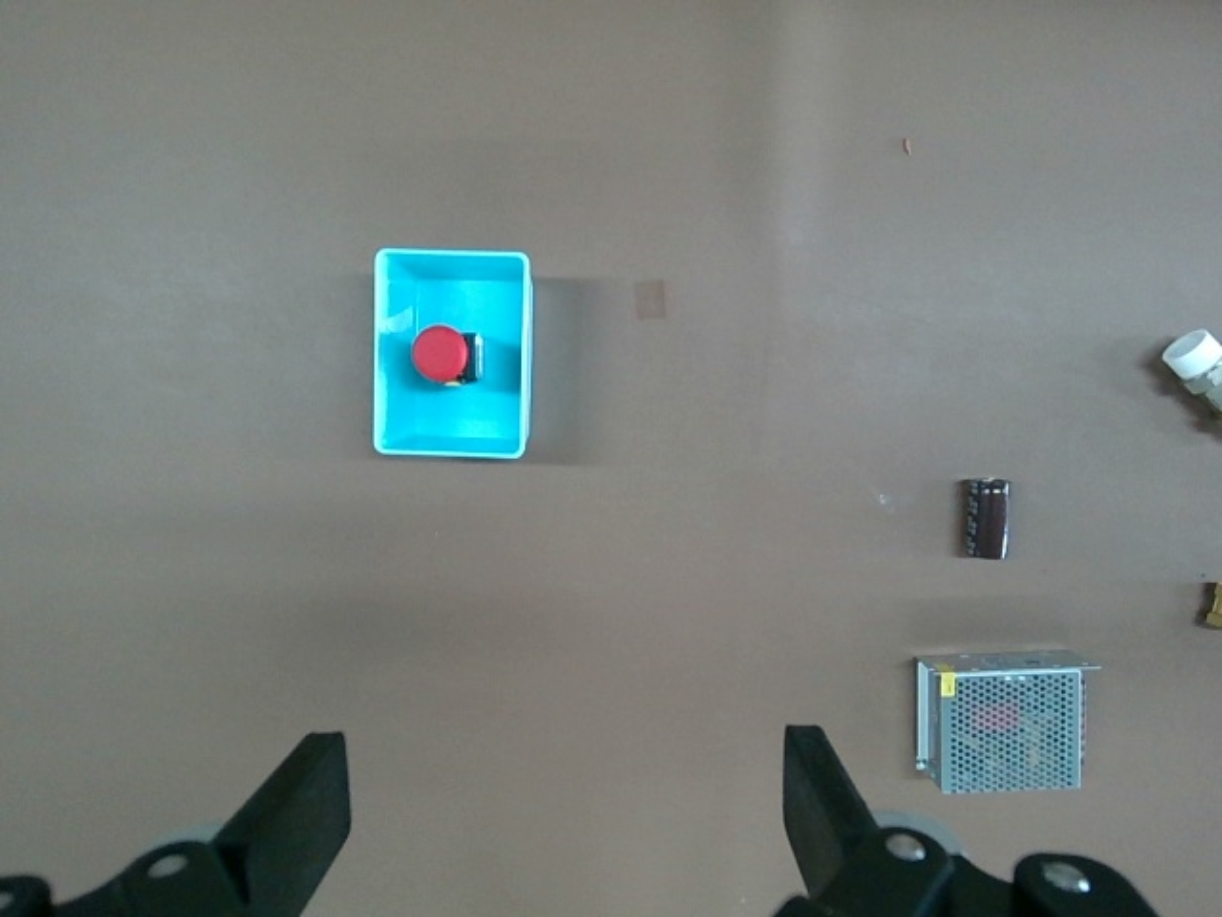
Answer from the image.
Operator: Check whether the red button measures more than 6.6 cm from side to side.
a. No b. Yes
Robot: a. No
